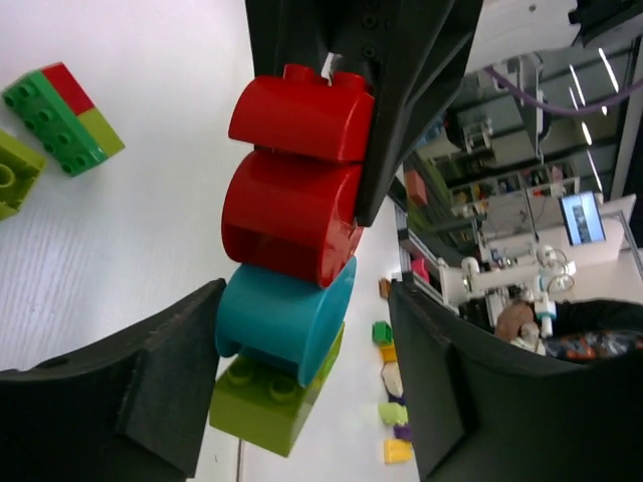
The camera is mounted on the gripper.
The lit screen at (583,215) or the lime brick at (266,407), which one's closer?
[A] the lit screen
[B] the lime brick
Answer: B
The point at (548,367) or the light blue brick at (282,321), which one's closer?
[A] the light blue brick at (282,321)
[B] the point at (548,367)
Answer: B
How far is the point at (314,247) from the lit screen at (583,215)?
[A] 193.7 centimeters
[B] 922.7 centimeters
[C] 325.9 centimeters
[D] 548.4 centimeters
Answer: C
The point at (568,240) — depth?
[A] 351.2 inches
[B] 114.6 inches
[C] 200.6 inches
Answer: B
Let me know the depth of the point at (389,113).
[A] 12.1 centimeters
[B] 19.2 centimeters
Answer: A
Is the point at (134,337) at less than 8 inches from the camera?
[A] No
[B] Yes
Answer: B
